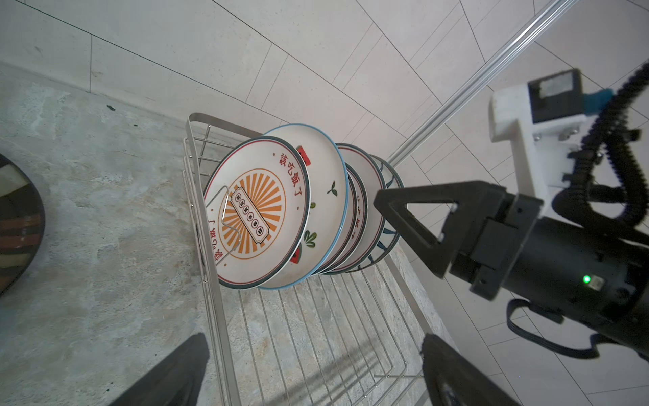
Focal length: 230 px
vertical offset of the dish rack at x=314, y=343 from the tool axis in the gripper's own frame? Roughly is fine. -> 23cm down.
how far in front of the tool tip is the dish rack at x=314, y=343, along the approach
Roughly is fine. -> 17cm.
